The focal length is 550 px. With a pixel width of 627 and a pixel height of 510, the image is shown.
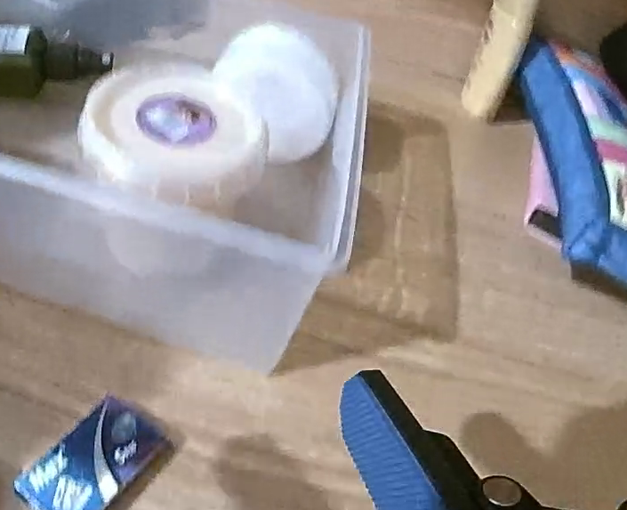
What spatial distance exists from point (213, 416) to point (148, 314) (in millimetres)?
44

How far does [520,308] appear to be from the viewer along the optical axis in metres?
0.262

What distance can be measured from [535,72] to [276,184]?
0.631 ft

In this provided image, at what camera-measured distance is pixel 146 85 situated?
195 mm

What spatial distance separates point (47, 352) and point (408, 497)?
152mm

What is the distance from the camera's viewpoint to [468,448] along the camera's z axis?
207mm

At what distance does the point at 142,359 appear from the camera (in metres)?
0.196

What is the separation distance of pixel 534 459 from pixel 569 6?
0.300 m

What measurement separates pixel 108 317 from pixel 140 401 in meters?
0.036

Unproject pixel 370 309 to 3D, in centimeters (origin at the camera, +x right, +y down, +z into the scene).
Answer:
(2.5, 2.3, 23.9)

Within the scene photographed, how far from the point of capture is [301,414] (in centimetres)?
19.9

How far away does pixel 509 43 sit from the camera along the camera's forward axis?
0.316 metres

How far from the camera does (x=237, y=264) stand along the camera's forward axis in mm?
155

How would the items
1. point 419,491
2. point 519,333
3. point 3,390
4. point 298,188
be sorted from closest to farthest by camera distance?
point 419,491
point 3,390
point 519,333
point 298,188

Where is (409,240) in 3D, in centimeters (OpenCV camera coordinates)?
(4.8, -0.7, 27.2)

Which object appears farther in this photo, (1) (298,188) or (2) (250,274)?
(1) (298,188)

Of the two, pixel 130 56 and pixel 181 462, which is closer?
pixel 181 462

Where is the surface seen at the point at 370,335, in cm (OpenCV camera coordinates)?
(2.5, 3.3, 23.0)

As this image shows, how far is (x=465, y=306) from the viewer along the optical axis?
25.4 cm

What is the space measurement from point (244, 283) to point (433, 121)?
234mm

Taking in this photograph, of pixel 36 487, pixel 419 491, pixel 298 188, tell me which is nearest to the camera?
pixel 419 491

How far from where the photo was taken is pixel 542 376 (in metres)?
0.238

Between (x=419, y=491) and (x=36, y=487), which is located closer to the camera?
(x=419, y=491)
